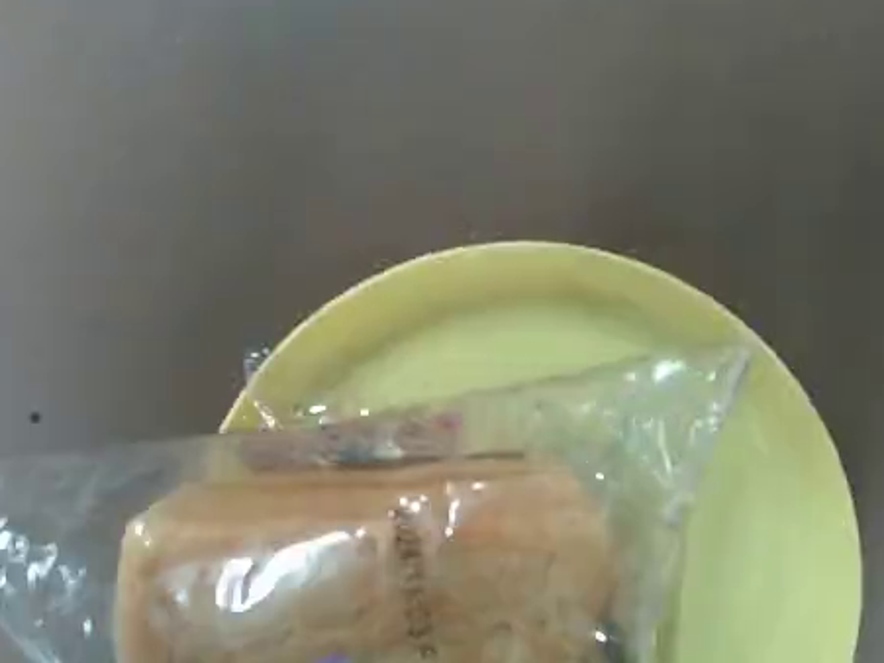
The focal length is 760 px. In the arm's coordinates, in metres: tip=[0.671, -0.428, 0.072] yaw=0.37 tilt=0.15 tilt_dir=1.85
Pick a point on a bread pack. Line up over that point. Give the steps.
Bread pack: pixel (371, 616)
Going straight down, the gripper lands at: (394, 626)
Gap right in the picture ≈ -0.001 m
Gap up in the picture ≈ 0.013 m
Picture right, in the arm's axes = (cos(yaw), sin(yaw)) = (cos(0.37), sin(0.37)) = (0.932, 0.362)
Picture up, in the arm's axes = (-sin(yaw), cos(yaw)) = (-0.362, 0.932)
Move = gap right × picture right + gap up × picture up = -0.001 × (0.932, 0.362) + 0.013 × (-0.362, 0.932) = (-0.006, 0.012) m
Goal = tip + move = (0.671, -0.428) + (-0.006, 0.012) = (0.665, -0.416) m
Length of the move = √((-0.006)² + 0.012²) = 0.013 m
Already lined up (within 0.02 m)? 0.013 < 0.02, so yes
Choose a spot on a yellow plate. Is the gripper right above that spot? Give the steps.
Yellow plate: pixel (743, 544)
Going straight down, the gripper lands at: (394, 626)
Gap right in the picture ≈ 0.099 m
Gap up in the picture ≈ 0.003 m
Picture right, in the arm's axes = (cos(yaw), sin(yaw)) = (cos(0.37), sin(0.37)) = (0.932, 0.362)
Picture up, in the arm's axes = (-sin(yaw), cos(yaw)) = (-0.362, 0.932)
Move = gap right × picture right + gap up × picture up = 0.099 × (0.932, 0.362) + 0.003 × (-0.362, 0.932) = (0.091, 0.039) m
Goal = tip + move = (0.671, -0.428) + (0.091, 0.039) = (0.762, -0.389) m
Length of the move = √(0.091² + 0.039²) = 0.099 m
Lined up (within 0.02 m)? 0.099 ≥ 0.02, so no
